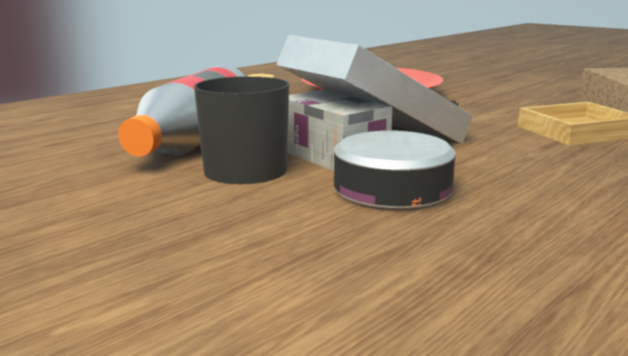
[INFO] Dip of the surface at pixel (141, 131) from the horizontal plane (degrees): 90
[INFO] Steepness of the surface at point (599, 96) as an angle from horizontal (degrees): 90
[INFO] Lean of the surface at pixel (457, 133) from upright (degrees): 0
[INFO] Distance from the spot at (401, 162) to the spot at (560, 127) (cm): 24
